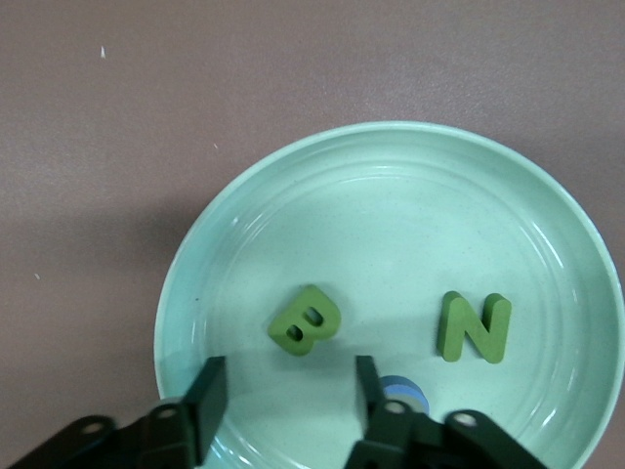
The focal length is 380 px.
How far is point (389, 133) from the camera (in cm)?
14.6
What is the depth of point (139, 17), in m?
0.16
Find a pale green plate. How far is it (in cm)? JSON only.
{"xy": [392, 215], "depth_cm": 17.0}
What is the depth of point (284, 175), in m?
0.16
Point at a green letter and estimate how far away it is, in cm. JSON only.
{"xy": [486, 332], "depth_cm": 17.4}
